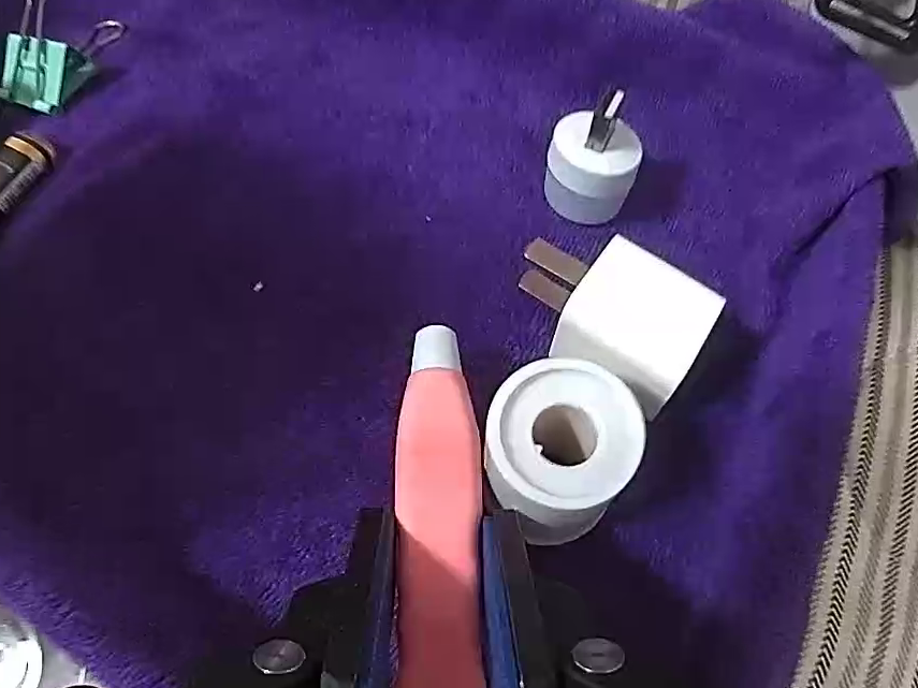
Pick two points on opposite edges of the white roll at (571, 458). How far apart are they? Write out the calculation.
Actual span ≈ 2.8 cm
Edges: (496, 394), (616, 496)
Apparent span = √((616 − 496)² + (496 − 394)²) = 157 px
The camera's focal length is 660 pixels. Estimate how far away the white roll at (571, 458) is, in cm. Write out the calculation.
Distance = focal length × actual span ÷ apparent span = 660 × 2.8 ÷ 157 = 11.8 cm
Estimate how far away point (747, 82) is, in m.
0.16
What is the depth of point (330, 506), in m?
0.14
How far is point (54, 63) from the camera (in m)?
0.19
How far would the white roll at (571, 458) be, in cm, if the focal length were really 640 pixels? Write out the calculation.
Distance = focal length × actual span ÷ apparent span = 640 × 2.8 ÷ 157 = 11.4 cm
